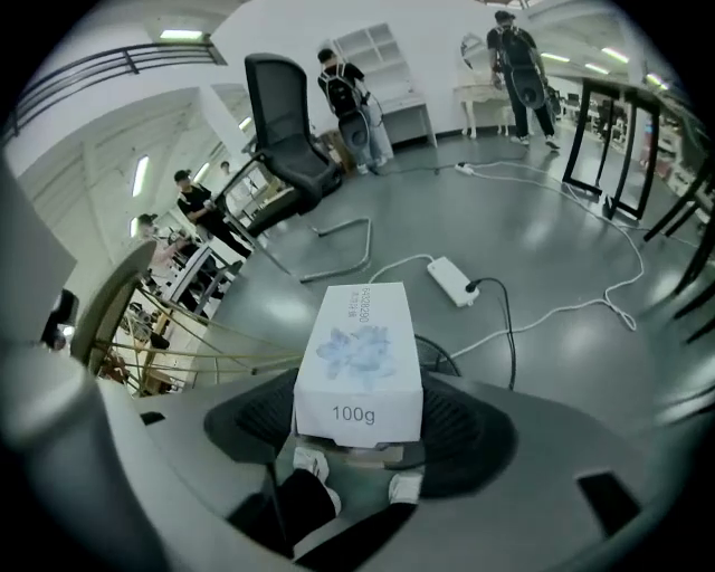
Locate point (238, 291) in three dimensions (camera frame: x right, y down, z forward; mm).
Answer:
(-1104, 5, 1408)

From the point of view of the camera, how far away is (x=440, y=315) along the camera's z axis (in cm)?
55.3

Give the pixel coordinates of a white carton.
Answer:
[358, 363]

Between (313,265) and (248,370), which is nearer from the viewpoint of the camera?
(248,370)

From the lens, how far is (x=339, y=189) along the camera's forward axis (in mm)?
1895

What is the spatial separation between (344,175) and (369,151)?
60.1cm

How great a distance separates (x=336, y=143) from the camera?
6.236 ft

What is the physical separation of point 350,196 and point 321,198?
1.158 metres

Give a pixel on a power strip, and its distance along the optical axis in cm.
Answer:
[453, 280], 57.5 cm

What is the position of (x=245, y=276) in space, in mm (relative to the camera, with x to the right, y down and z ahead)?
(-1113, -141, 1525)

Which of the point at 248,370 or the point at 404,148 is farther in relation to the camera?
the point at 404,148

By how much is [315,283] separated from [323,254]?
0.832 ft

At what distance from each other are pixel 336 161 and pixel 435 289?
7.706 ft

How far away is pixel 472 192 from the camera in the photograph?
88.4 cm

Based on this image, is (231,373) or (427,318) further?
(231,373)

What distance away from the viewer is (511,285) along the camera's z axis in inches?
19.28

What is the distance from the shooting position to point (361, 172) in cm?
194.4

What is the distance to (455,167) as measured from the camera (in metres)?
1.123

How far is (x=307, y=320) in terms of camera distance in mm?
805
